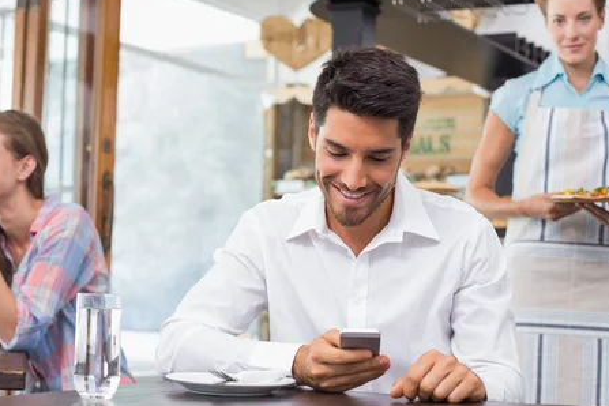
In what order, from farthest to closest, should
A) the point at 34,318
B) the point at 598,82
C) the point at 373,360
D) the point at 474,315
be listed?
the point at 598,82
the point at 34,318
the point at 474,315
the point at 373,360

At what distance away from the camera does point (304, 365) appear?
5.83ft

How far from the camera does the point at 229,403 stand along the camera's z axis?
1.55m

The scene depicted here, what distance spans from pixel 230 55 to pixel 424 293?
7734 millimetres

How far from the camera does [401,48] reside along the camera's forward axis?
4.80 metres

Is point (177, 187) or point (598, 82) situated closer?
point (598, 82)

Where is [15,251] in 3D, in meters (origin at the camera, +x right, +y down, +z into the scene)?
(-0.82, 0.14, 3.06)

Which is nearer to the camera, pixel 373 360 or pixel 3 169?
pixel 373 360

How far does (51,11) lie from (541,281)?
2646mm

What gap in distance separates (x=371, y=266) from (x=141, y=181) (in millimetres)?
7676

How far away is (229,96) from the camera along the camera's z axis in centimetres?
966

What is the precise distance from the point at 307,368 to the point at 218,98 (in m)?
7.98

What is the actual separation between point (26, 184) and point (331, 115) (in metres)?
1.34

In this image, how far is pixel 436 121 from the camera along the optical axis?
863 centimetres

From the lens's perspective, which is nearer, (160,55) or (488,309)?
(488,309)

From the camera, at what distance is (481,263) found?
2.06 m

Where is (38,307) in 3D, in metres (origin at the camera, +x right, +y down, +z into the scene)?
(-0.66, 0.26, 2.68)

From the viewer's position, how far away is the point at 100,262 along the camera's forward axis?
117 inches

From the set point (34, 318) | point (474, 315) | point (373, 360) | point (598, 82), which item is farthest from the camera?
point (598, 82)

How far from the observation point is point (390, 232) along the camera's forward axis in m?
2.06

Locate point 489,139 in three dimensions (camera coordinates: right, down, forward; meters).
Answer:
(0.56, -0.19, 3.32)

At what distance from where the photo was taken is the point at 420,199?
6.95ft

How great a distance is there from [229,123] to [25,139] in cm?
663
